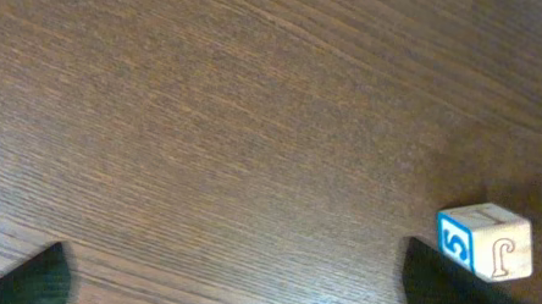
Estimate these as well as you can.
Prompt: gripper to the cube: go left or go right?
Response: Right

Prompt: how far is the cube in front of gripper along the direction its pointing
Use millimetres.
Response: About 79 mm

